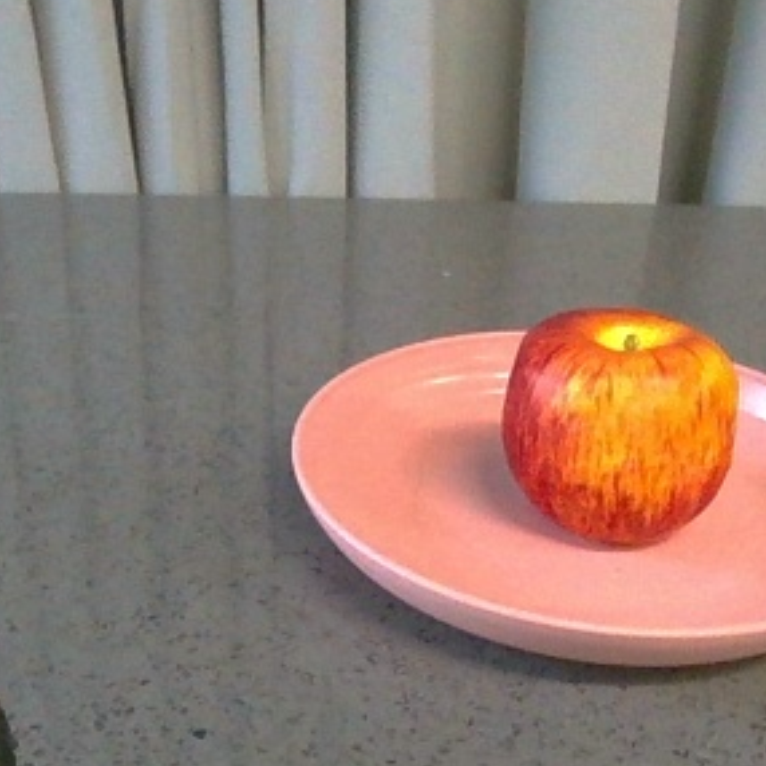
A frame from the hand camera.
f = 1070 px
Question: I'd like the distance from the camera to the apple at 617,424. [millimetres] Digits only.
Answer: 303

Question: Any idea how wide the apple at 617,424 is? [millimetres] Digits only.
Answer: 69

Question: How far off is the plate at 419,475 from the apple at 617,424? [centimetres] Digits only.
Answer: 8.8

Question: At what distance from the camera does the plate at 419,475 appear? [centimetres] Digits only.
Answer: 37.4

